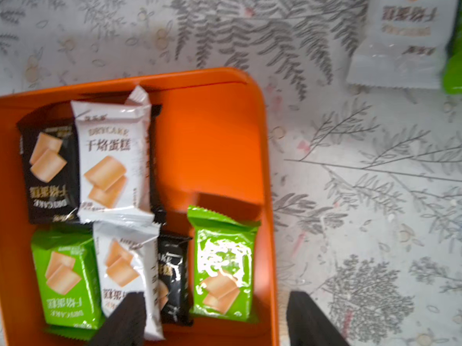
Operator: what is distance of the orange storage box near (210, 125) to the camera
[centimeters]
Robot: Around 19.2 cm.
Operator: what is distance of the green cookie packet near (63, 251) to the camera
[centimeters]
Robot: Around 19.0 cm.
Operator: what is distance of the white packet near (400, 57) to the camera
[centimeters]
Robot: Around 15.7 cm.
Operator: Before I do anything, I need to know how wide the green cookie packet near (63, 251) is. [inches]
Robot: Around 1.8 in.
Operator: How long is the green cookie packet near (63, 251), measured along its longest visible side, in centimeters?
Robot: Around 7.8 cm.
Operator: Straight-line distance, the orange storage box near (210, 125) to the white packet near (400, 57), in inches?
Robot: Around 4.9 in.
